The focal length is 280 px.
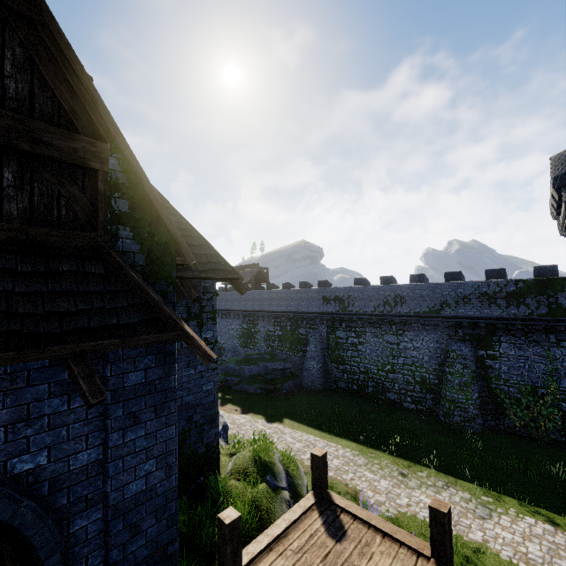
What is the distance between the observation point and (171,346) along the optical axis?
4.37 m

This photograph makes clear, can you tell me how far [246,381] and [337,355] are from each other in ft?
31.5

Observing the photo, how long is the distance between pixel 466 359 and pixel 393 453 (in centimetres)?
881

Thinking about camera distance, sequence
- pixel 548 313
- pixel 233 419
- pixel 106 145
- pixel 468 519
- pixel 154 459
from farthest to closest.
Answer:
pixel 233 419, pixel 548 313, pixel 468 519, pixel 154 459, pixel 106 145

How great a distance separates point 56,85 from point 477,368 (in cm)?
2532

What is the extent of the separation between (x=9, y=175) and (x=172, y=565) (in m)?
5.71

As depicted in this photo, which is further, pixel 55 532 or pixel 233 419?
pixel 233 419

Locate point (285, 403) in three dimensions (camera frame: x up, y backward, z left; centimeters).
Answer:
(-1066, -2500, -20)

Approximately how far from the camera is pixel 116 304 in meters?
3.44

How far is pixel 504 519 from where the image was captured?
11.6 meters

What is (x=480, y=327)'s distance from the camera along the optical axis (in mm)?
20250

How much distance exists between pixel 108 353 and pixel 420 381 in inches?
971

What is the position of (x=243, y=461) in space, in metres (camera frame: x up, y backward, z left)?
(-5.45, -8.65, 1.20)

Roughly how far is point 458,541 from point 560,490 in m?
7.35

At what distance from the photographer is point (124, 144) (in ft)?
13.1

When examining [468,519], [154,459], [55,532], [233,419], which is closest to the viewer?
[55,532]

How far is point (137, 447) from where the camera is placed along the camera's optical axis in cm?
395

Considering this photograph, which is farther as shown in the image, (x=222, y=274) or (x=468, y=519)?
(x=468, y=519)

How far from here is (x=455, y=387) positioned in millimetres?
19984

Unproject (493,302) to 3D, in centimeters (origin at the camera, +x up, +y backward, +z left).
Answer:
(-131, -1947, -1451)

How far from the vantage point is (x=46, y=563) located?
3.05 metres

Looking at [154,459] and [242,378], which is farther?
[242,378]

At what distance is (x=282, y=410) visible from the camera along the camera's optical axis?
77.0 feet
